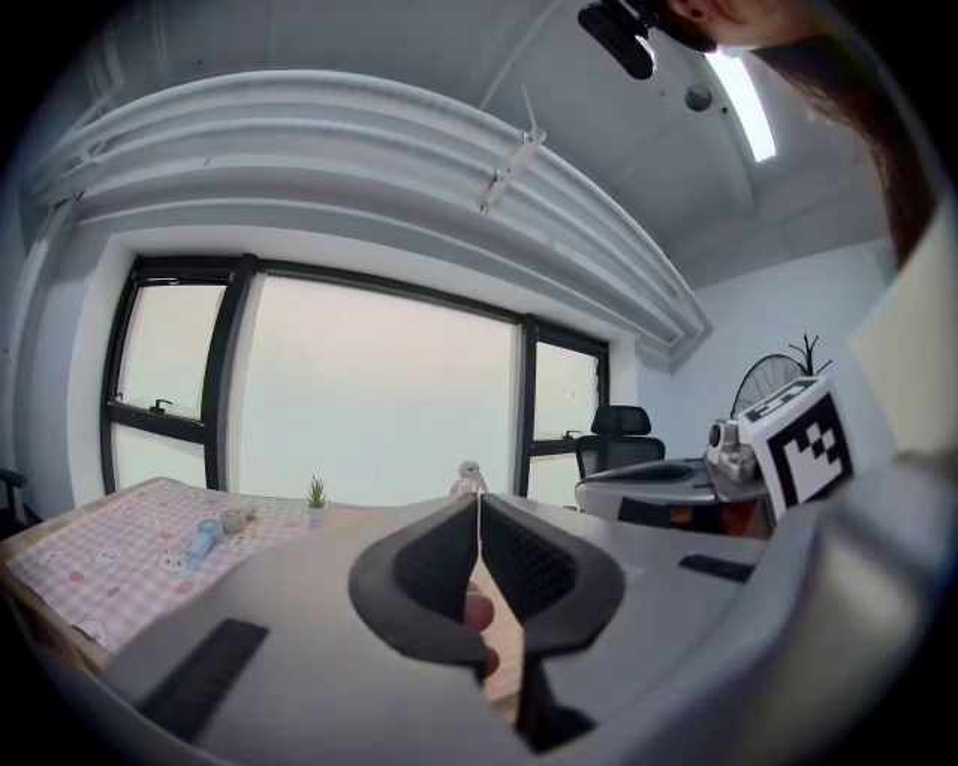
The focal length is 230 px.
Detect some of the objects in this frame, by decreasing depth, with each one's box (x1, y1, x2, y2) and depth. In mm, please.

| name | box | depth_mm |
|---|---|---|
| black office chair | [576, 405, 666, 479] | 1171 |
| small white figurine | [449, 461, 488, 497] | 807 |
| green potted plant | [305, 476, 326, 509] | 564 |

